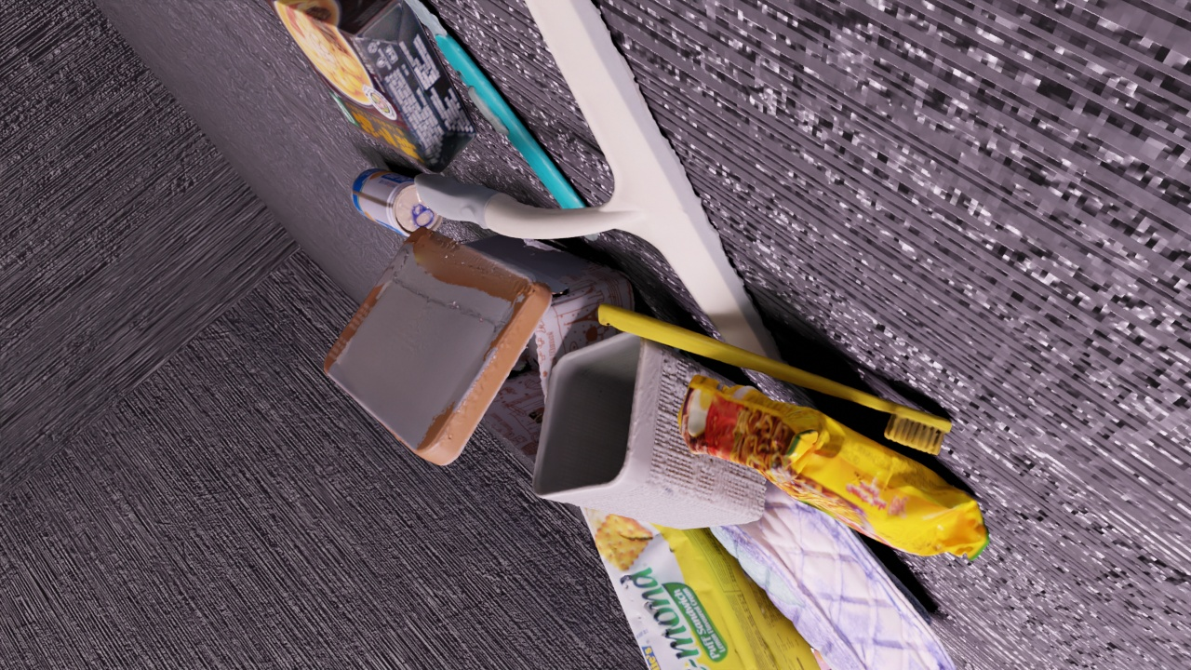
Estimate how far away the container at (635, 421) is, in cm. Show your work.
Endpoints: (533, 479), (765, 479)
True size ~ 13.8 cm
Size in pixels = 765 - 533 = 232 px
Focal length ~ 850 px
Depth = focal length * true size / size in pixels = 850 * 13.8 / 232 = 50.6 cm
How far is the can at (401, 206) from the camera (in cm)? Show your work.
Endpoints: (354, 180), (441, 223)
True size ~ 9.4 cm
Size in pixels = sqrt((441 - 354)**2 + (223 - 180)**2) = 97 px
Depth = focal length * true size / size in pixels = 850 * 9.4 / 97 = 82.4 cm
